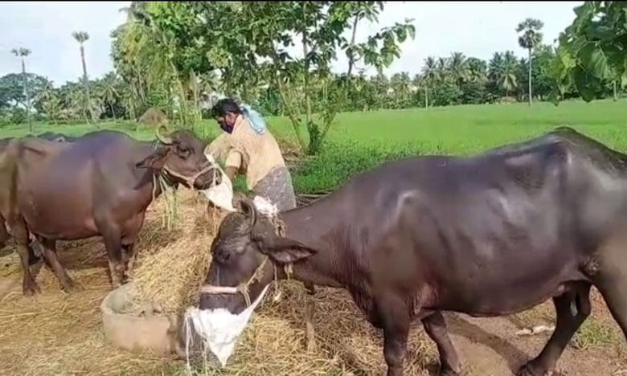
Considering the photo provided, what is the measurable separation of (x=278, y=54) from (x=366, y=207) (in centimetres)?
719

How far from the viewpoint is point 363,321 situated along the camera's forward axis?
16.0 ft

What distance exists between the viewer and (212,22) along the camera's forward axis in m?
7.22

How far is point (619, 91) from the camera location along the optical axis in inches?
244

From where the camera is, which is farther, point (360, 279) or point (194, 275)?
point (194, 275)

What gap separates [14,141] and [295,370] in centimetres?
380

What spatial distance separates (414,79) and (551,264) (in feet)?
42.3

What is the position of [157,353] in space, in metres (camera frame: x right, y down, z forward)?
(-1.04, 1.11, 4.67)

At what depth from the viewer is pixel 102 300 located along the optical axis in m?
6.14

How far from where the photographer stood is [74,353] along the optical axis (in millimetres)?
4906

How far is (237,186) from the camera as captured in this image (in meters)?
7.46

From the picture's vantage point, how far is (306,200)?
788cm

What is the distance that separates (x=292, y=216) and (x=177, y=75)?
6266 millimetres

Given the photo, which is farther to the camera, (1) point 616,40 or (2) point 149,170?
(2) point 149,170

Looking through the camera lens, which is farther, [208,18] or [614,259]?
[208,18]

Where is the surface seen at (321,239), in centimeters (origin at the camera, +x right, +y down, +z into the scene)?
(4, 26, 356)

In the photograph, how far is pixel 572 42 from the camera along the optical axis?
144 inches

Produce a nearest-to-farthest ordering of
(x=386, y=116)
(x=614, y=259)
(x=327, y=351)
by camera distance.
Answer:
(x=614, y=259) < (x=327, y=351) < (x=386, y=116)

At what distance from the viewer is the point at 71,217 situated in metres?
6.11

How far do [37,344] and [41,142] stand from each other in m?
2.06

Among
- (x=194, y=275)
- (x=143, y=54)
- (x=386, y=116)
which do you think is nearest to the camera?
(x=194, y=275)

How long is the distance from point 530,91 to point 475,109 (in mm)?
1801

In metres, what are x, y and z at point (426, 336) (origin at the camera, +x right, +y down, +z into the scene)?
(0.76, 0.99, 4.70)
